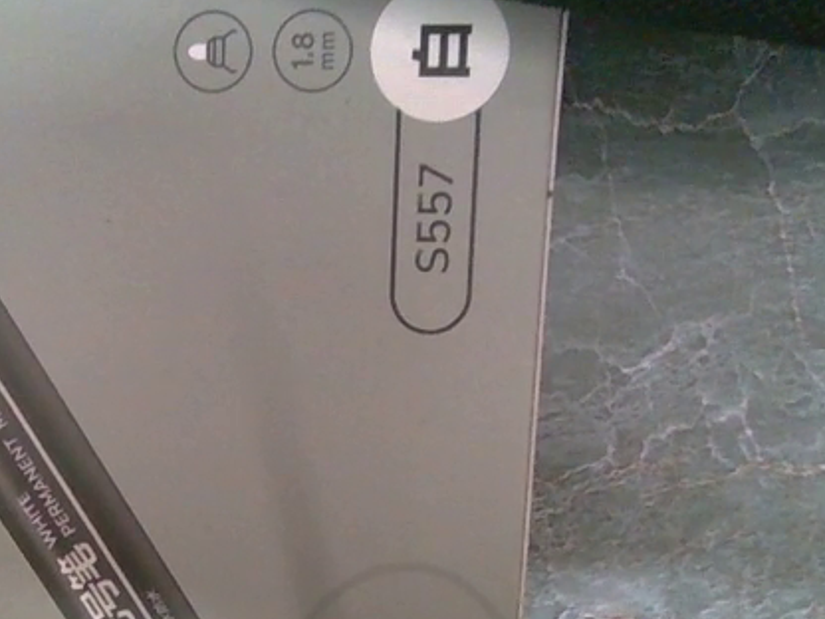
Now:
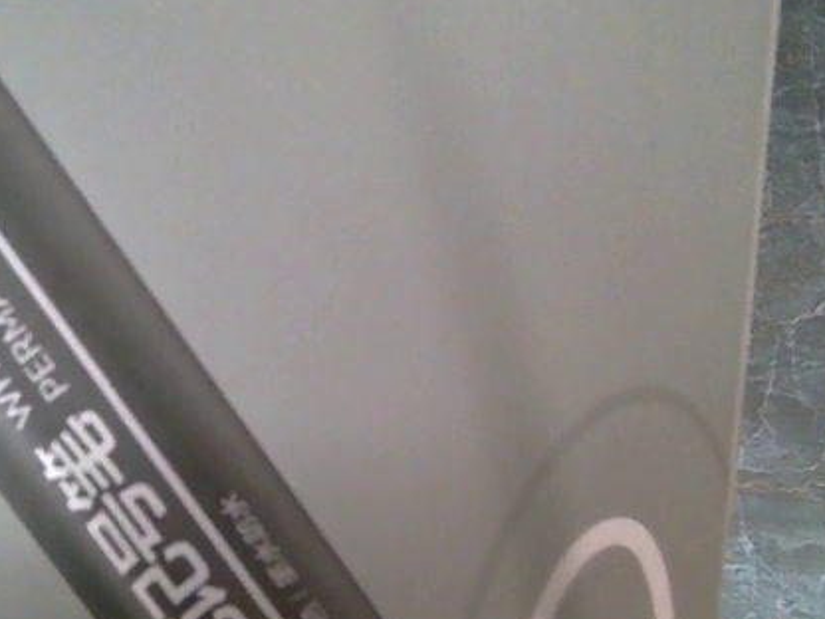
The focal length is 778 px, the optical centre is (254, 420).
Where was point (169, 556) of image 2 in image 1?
moved
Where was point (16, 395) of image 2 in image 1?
moved
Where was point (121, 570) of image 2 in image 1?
moved
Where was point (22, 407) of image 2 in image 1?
moved
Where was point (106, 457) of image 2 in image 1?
moved
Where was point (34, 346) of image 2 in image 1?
moved
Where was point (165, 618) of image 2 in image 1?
moved
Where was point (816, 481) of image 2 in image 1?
out of view
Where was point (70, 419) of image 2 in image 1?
moved
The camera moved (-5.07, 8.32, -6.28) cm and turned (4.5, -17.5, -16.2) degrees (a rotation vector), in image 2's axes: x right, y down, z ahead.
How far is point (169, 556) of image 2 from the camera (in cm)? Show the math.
Match in image 1: it moved, so can't triangulate
Depth ≈ 6.0 cm
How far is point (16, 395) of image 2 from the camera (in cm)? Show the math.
Match in image 1: it moved, so can't triangulate
Depth ≈ 5.8 cm
